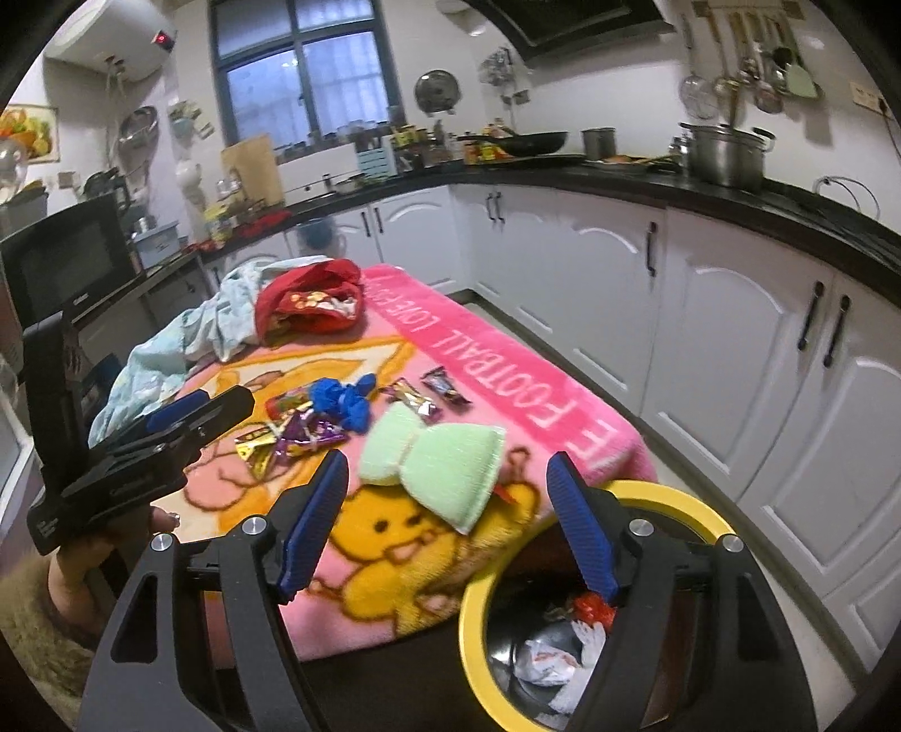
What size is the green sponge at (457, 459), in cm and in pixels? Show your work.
Actual span: about 7.7 cm
Edge pixels: (429, 509), (478, 424)
Apparent span = sqrt((478 - 429)^2 + (509 - 424)^2) = 98 px
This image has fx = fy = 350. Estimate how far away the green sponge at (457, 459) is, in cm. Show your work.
Depth = focal length * actual span / apparent span = 350 * 7.7 / 98 = 27.5 cm
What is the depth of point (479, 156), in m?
1.85
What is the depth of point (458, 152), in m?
1.86
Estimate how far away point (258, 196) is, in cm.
162.4
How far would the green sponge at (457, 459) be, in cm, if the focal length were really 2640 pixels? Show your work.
Depth = focal length * actual span / apparent span = 2640 * 7.7 / 98 = 207.4 cm
